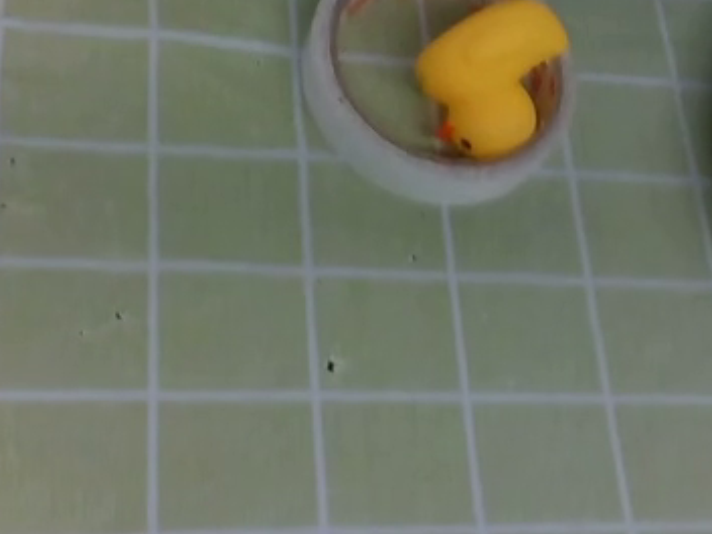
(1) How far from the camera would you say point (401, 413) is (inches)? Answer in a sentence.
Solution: Along the camera's viewing axis, point (401, 413) is 15.5 inches out.
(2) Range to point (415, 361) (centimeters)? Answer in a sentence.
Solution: Point (415, 361) is at a depth of 40.2 centimeters.
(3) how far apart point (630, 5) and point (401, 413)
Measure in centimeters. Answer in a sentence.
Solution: A string stretched from point (630, 5) to point (401, 413) would measure 20.9 centimeters.
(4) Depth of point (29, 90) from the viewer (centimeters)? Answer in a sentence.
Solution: In camera coordinates, point (29, 90) has a depth of 40.8 centimeters.
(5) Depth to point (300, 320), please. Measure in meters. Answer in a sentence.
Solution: The z-distance from the camera to point (300, 320) is 0.398 meters.
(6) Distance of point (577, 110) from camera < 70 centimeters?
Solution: Yes
